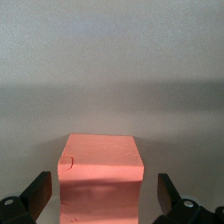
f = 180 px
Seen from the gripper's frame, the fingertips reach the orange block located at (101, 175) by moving 0 mm to the left, 23 mm up and 36 mm back.
